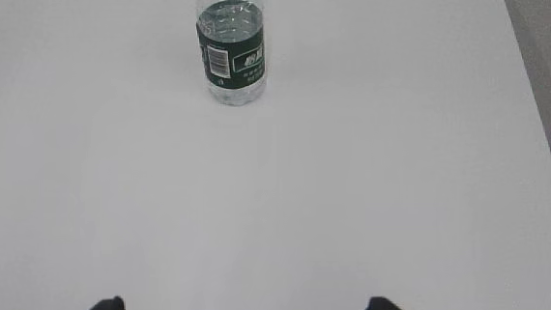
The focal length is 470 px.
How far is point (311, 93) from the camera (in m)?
0.490
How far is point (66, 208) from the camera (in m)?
0.418
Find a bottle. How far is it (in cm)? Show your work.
Pixel: (229, 24)
Edges: (202, 53), (264, 51)
Span in the image = √((264 - 202)² + (53 - 51)²) = 62 px
Actual span ≈ 5.8 cm
Distance from the camera = focal length · actual span / span in the image = 470 · 5.8 / 62 = 44.0 cm
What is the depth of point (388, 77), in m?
0.499
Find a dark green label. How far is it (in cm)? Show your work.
Pixel: (234, 63)
Edges: (202, 56), (263, 56)
Span in the image = 263 - 202 = 61 px
Actual span ≈ 5.7 cm
Distance from the camera = focal length · actual span / span in the image = 470 · 5.7 / 61 = 43.9 cm
